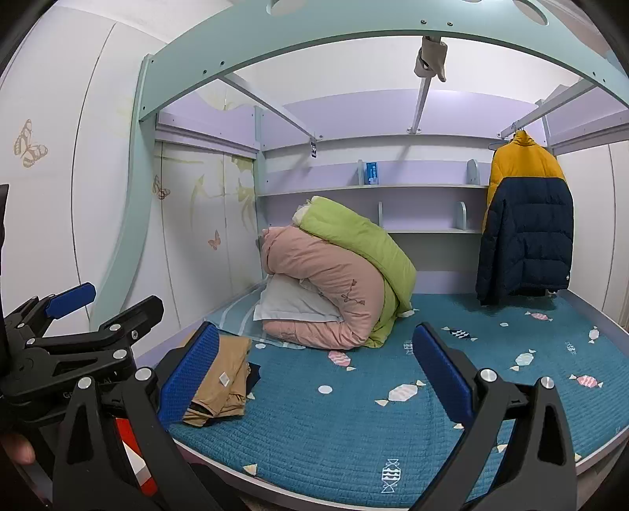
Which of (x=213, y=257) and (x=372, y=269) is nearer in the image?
(x=372, y=269)

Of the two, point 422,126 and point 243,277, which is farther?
point 243,277

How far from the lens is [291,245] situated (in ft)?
2.67

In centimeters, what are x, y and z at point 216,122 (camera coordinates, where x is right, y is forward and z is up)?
(-47.8, 100.8, 66.9)

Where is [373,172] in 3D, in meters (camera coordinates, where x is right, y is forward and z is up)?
(0.299, 1.122, 0.412)

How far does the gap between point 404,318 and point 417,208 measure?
1.784 ft

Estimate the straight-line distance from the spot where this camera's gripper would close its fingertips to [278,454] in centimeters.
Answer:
52.9

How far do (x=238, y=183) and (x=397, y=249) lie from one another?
36.29 inches

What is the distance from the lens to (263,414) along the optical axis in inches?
22.02

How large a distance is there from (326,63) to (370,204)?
0.86 meters

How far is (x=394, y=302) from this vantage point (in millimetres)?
840

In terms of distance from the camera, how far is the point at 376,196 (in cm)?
116.9

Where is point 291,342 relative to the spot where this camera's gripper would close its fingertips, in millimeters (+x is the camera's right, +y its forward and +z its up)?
(-81, 749, -291)

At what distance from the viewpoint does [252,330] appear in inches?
35.69

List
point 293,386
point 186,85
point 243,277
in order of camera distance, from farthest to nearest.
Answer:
point 243,277
point 293,386
point 186,85

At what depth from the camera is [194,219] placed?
98.7cm

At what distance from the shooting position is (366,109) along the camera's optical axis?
1068mm

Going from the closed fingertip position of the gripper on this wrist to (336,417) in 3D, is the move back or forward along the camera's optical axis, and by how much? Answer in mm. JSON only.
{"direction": "forward", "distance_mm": 414}

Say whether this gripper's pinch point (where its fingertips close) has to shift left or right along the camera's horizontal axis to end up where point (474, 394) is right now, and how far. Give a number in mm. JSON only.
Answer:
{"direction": "right", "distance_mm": 52}

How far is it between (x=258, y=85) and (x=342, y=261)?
47.42 inches

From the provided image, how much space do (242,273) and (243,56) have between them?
1.14 meters

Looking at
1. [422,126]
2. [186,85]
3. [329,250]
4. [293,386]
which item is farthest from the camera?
[422,126]

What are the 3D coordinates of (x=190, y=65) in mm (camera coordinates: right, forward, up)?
(-330, 440, 517)

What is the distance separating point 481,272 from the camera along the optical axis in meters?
0.87

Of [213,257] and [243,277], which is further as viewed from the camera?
[243,277]

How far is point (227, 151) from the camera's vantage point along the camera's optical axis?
1.14 m

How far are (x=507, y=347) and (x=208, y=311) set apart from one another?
1.33 meters
